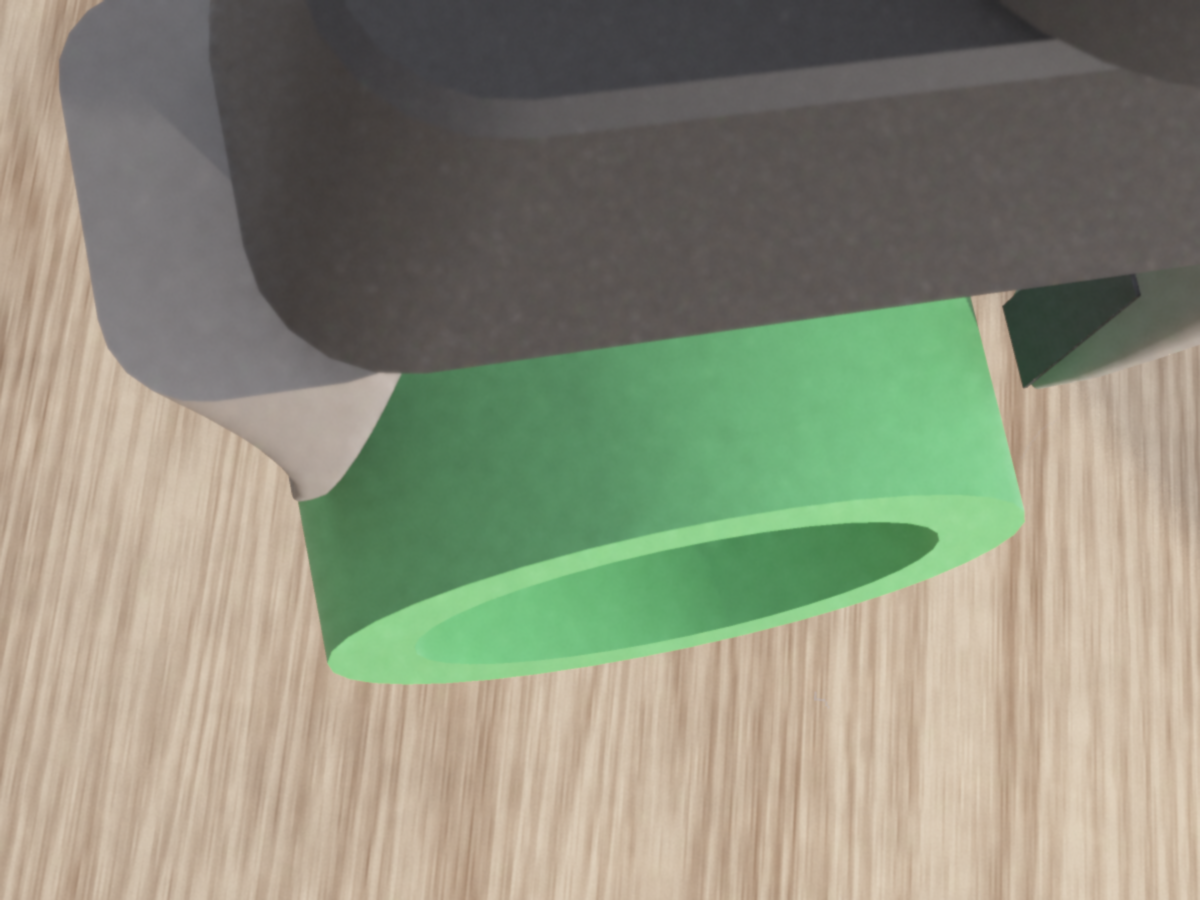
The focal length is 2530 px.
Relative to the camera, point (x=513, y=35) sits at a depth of 17 centimetres.
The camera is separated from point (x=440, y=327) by 21 centimetres.
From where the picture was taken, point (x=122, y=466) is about 71 centimetres away.
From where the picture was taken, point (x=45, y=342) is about 73 centimetres away.
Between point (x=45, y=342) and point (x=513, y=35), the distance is 57 centimetres.
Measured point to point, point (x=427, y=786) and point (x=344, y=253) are 50 centimetres apart.
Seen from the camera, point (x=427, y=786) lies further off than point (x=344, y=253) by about 48 centimetres.
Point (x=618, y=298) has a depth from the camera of 21 centimetres.
